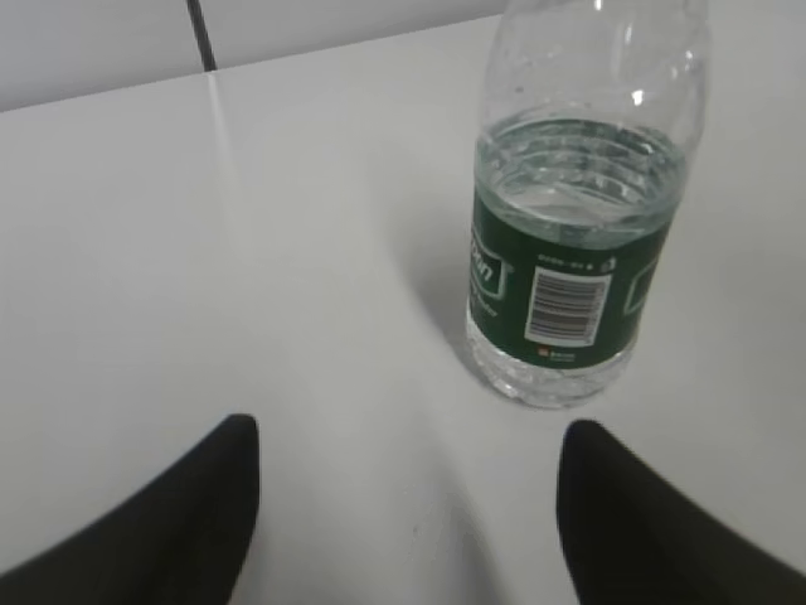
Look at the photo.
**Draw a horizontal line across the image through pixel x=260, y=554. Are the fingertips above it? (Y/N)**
Y

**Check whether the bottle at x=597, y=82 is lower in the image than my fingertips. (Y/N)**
N

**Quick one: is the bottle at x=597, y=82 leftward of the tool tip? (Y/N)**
N

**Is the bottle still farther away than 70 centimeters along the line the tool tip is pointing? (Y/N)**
N

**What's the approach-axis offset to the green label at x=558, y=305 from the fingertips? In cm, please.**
6.3

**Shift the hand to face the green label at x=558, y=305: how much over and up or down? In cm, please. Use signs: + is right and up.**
(4.2, 0.3)

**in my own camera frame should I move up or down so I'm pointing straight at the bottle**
up

